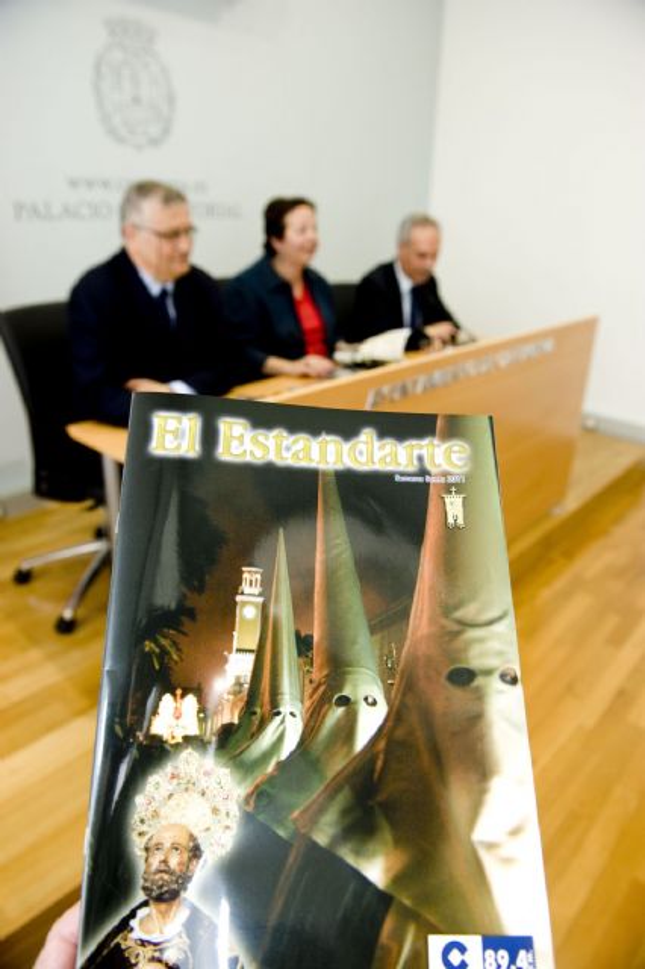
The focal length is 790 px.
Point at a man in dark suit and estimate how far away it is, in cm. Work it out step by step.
Location: (147, 312)
Opposite edges: (126, 421), (165, 185)
Size in the image = √((165 − 126)² + (421 − 185)²) = 239 px
Actual size ≈ 63.5 cm
Depth = focal length × actual size / size in the image = 790 × 63.5 / 239 = 209.9 cm
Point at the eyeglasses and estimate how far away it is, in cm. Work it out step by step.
Location: (170, 233)
Opposite edges: (135, 227), (194, 233)
Size in the image = √((194 − 135)² + (233 − 227)²) = 59 px
Actual size ≈ 15.4 cm
Depth = focal length × actual size / size in the image = 790 × 15.4 / 59 = 206.2 cm
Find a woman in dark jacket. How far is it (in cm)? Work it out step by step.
Location: (283, 299)
Opposite edges: (282, 373), (286, 199)
Size in the image = √((286 − 282)² + (373 − 199)²) = 174 px
Actual size ≈ 58.1 cm
Depth = focal length × actual size / size in the image = 790 × 58.1 / 174 = 263.8 cm
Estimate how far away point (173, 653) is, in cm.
87.0
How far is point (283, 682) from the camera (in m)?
0.885
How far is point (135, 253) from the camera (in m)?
2.073
